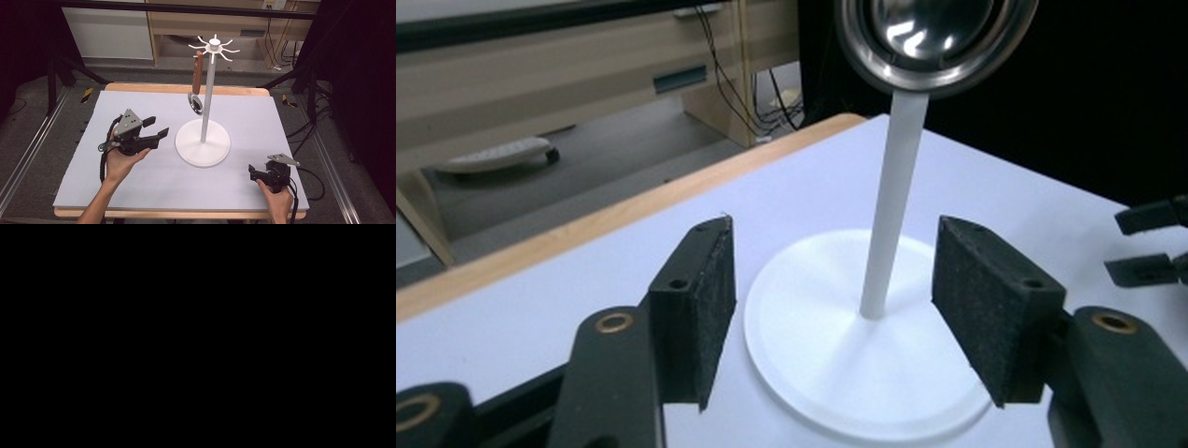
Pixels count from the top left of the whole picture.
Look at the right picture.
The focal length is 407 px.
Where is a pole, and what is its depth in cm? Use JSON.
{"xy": [891, 198], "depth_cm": 26.5}
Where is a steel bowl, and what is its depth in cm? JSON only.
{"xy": [936, 42], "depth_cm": 19.4}
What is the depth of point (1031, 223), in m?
0.435
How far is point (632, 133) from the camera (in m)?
1.946
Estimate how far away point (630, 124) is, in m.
2.016
